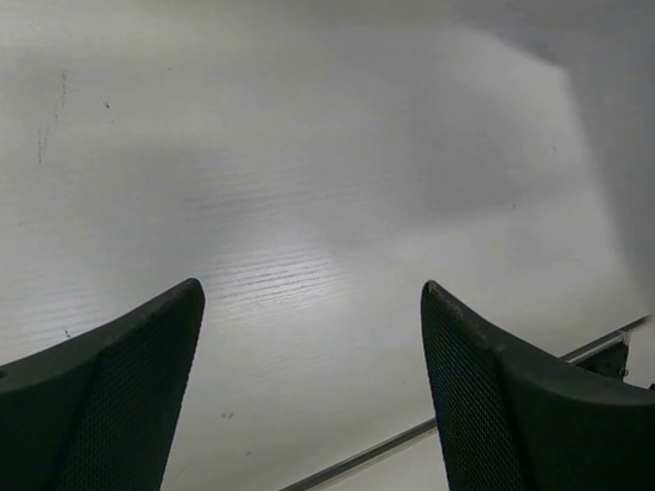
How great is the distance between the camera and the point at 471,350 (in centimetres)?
9.7

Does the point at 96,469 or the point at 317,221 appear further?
the point at 317,221

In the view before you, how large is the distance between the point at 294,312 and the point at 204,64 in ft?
0.565

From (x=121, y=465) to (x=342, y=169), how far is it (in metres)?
0.261

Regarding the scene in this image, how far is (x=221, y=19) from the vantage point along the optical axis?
0.264m

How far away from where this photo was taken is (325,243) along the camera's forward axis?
34.1 centimetres

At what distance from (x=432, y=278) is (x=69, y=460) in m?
0.359

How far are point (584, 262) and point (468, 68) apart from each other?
0.292m

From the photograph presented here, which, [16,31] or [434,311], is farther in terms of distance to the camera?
[16,31]

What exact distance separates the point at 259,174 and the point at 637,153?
1.550 ft

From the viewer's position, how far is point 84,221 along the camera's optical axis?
0.830 feet

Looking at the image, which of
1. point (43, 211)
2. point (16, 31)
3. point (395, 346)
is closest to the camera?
point (16, 31)

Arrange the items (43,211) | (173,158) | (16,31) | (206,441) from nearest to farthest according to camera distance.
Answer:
(16,31)
(43,211)
(173,158)
(206,441)

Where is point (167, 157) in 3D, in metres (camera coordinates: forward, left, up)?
(0.268, 0.089, 0.049)

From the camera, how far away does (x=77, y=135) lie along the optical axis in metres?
0.241

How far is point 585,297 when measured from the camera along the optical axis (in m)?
0.564

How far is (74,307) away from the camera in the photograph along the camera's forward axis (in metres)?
0.262

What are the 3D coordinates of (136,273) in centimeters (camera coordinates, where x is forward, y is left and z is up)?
(27.5, 10.8, -1.6)

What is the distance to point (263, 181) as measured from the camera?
0.995 feet

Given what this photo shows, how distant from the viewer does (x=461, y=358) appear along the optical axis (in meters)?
0.105

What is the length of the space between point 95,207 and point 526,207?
372 millimetres

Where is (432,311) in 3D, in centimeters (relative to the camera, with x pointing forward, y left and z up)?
(13.4, -2.9, -1.8)

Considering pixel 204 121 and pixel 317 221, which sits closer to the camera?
pixel 204 121
